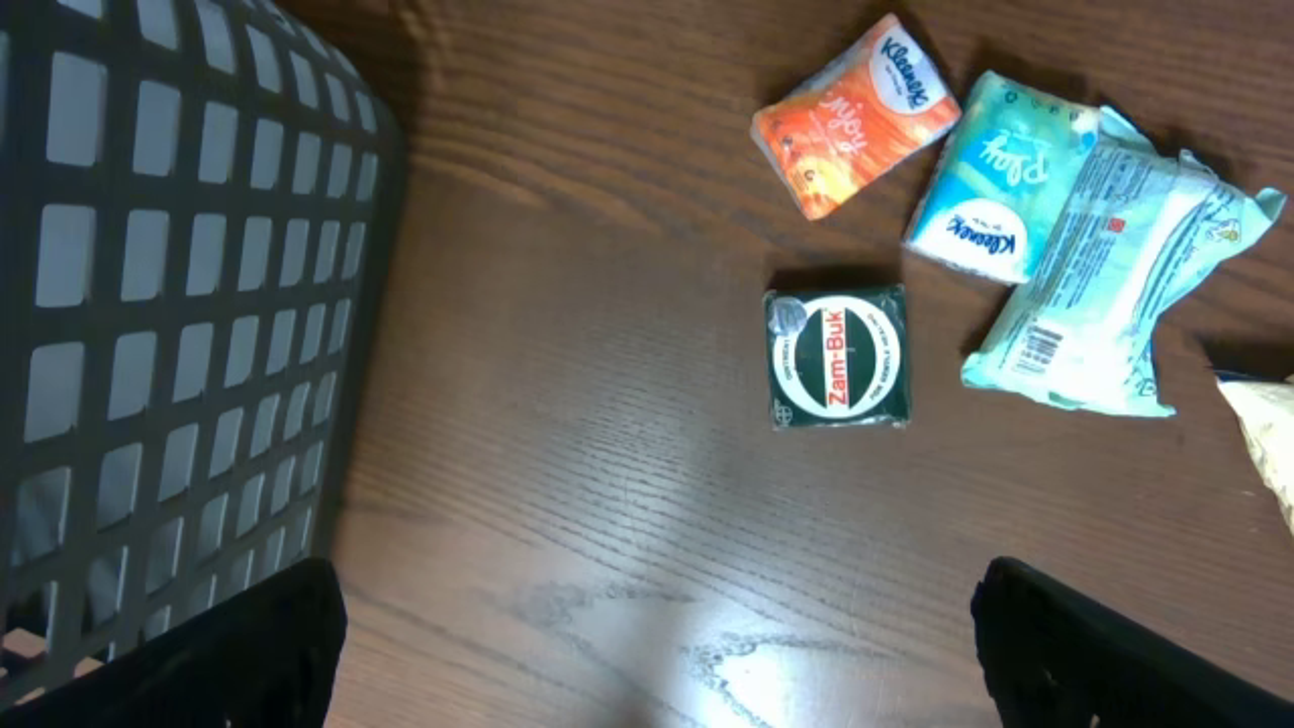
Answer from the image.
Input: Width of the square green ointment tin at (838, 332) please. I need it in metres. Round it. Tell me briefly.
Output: The breadth of the square green ointment tin at (838, 332) is about 0.06 m.
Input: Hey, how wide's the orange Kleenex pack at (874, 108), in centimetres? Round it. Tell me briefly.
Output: Edge to edge, the orange Kleenex pack at (874, 108) spans 5 cm.
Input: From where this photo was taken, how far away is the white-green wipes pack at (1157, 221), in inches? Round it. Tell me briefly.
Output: Along the camera's viewing axis, the white-green wipes pack at (1157, 221) is 10 in out.
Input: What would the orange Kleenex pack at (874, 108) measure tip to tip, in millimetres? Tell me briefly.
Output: The maximum extent of the orange Kleenex pack at (874, 108) is roughly 75 mm.
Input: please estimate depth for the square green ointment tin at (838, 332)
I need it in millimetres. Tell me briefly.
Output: The square green ointment tin at (838, 332) has a depth from the camera of 293 mm.
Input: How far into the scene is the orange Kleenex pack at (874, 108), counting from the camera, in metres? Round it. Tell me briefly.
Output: From the lens, the orange Kleenex pack at (874, 108) is about 0.27 m away.
